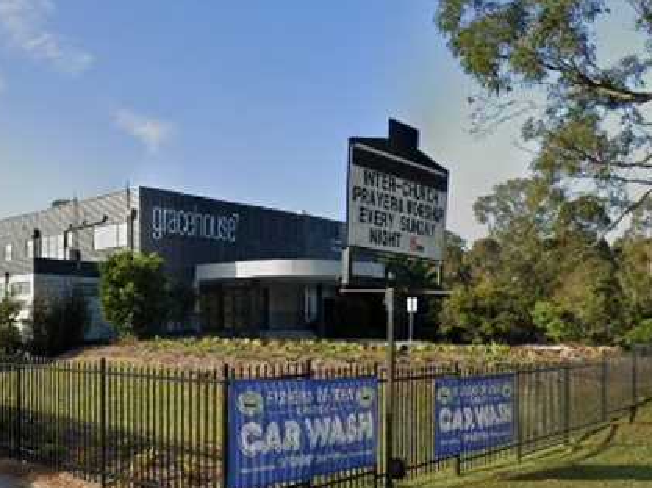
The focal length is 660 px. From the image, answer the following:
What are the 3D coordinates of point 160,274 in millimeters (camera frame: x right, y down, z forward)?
(-7682, 1441, 29944)

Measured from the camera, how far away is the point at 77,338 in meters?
29.4

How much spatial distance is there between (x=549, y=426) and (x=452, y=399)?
3.83 meters

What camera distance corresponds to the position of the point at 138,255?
29.9m

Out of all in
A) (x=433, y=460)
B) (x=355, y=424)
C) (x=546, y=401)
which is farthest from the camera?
(x=546, y=401)

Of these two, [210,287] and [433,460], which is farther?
[210,287]

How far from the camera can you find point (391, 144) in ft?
25.1

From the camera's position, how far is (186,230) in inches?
1527

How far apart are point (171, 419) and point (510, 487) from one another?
186 inches

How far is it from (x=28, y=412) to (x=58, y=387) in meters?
1.10

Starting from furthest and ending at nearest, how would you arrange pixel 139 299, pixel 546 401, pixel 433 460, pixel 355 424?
pixel 139 299
pixel 546 401
pixel 433 460
pixel 355 424

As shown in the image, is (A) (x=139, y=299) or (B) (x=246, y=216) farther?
(B) (x=246, y=216)

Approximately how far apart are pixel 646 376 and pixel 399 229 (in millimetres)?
13703

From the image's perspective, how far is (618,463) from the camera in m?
11.1

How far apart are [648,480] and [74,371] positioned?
8.23 m

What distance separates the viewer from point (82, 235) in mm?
39655

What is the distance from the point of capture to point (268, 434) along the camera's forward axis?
692 centimetres

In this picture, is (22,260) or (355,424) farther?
(22,260)

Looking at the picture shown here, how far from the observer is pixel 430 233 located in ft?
26.8

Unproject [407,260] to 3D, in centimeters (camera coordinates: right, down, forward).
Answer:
(90, 22, 789)

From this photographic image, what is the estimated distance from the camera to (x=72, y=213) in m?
40.7

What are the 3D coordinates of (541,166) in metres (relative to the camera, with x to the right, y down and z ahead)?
(3.07, -1.06, 10.46)

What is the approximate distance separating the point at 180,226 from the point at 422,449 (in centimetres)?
3106
